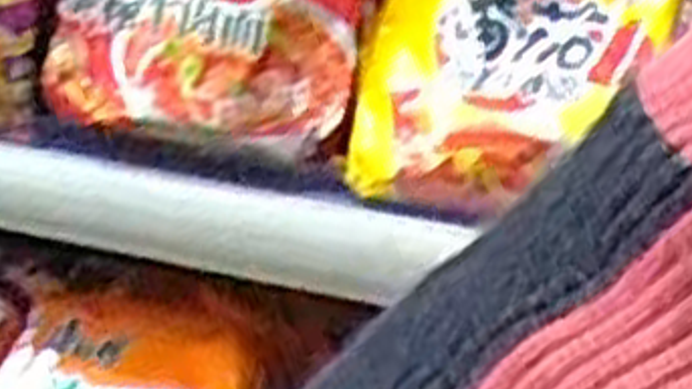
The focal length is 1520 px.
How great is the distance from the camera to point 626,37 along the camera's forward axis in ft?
2.04

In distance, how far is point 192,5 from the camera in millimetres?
661

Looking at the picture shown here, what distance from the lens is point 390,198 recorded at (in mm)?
649

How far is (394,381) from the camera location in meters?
0.30

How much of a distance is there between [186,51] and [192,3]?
21 millimetres

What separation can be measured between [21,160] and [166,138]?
0.277ft

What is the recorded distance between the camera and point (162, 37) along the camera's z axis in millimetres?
666

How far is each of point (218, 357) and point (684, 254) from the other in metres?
0.52

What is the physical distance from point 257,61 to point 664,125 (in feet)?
1.32

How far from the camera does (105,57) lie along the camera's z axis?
0.68 meters

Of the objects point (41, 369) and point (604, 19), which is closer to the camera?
point (604, 19)

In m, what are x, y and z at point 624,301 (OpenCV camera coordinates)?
(0.049, 0.019, 0.269)

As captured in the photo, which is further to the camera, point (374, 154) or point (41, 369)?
point (41, 369)

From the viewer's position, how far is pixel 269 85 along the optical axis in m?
0.66

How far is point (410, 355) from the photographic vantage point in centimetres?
30.1

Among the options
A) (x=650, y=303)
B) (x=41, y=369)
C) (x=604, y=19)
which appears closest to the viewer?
(x=650, y=303)

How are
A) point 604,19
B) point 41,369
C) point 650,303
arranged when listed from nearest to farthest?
point 650,303
point 604,19
point 41,369

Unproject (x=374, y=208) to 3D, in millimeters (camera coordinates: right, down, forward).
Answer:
(12, 6, 647)

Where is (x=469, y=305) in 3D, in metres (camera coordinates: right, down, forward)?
(0.024, 0.021, 0.294)

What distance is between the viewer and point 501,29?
0.64 m

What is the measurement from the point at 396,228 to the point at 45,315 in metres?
0.24

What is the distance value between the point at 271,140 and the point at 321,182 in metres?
0.03
